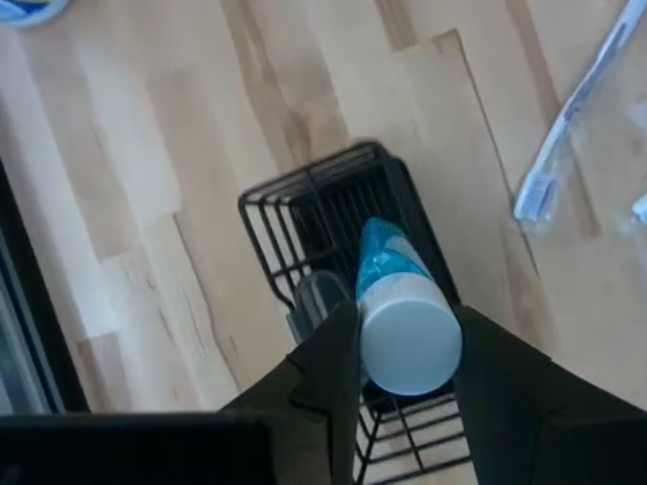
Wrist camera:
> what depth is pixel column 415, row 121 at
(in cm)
26.8
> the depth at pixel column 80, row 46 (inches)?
12.4
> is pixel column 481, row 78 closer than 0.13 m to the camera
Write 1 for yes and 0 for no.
0
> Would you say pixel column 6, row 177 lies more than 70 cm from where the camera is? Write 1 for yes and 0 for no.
0
